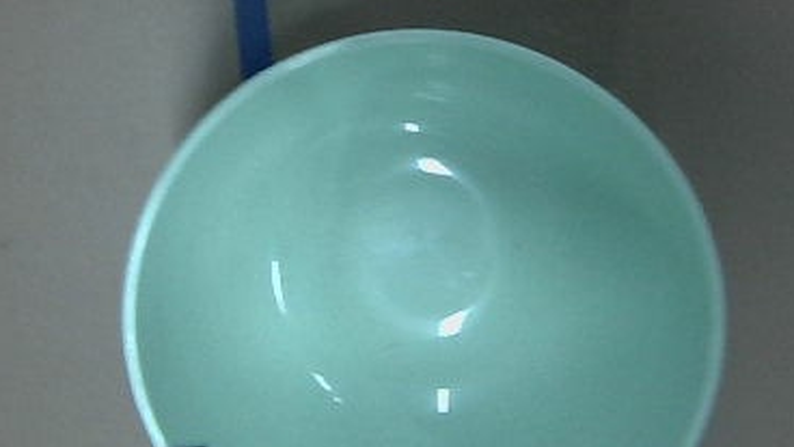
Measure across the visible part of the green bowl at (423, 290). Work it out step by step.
Physical size ≈ 14.6 cm
Edges: (124, 318), (721, 318)
Size in pixels = 721 - 124 = 597 px
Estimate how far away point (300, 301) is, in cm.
30.1
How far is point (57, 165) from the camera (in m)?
0.306
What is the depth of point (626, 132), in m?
0.249
